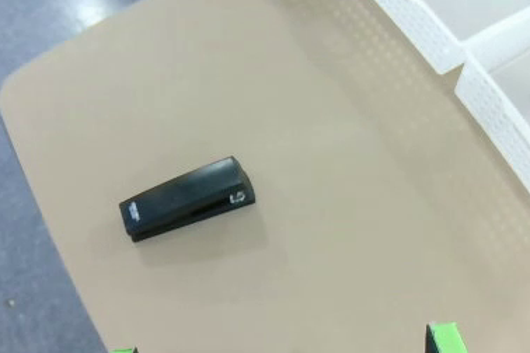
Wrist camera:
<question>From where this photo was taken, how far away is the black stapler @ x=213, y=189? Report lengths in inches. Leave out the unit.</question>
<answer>16.8</answer>
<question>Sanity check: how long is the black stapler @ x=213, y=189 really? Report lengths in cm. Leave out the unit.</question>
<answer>11.5</answer>
